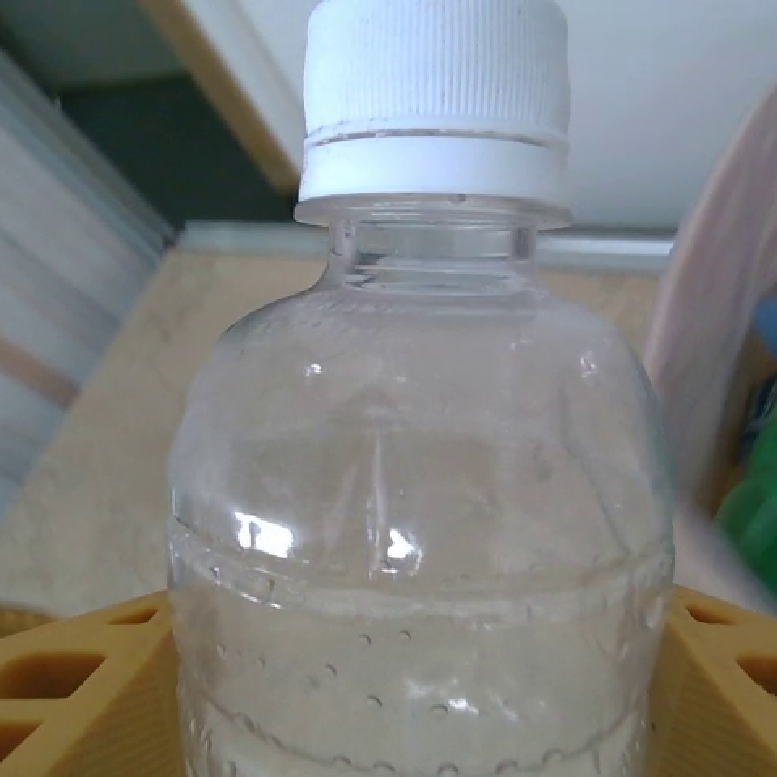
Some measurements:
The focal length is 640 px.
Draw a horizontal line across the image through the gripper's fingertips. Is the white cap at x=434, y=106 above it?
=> yes
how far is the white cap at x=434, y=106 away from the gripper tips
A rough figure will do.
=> 7 centimeters
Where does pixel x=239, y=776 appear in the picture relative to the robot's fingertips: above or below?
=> below
